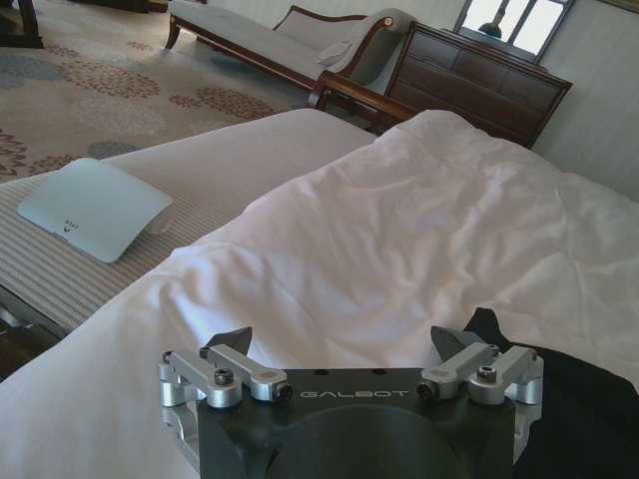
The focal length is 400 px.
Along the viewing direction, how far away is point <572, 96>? Approx. 291.4 cm.
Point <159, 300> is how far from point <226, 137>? Approx. 87.4 cm.
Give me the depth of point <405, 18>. Approx. 266.5 cm.
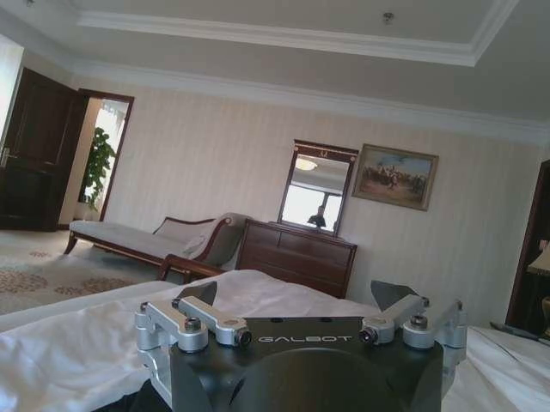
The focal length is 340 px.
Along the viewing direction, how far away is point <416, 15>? Approx. 239.0 cm.
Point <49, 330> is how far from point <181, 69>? Approx. 407.7 cm.
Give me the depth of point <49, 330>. Approx. 64.4 cm.
